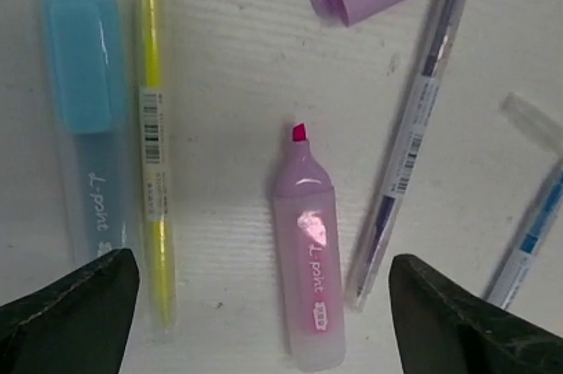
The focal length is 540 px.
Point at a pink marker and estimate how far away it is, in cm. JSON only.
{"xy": [309, 260], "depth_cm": 21.2}
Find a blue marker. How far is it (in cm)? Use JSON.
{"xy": [84, 123], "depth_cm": 17.6}
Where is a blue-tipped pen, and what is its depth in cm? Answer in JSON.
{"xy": [534, 228], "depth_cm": 24.0}
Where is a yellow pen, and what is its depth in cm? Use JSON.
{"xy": [154, 129], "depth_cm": 19.3}
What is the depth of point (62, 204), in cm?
19.7
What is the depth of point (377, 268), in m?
0.231
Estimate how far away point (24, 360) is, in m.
0.087
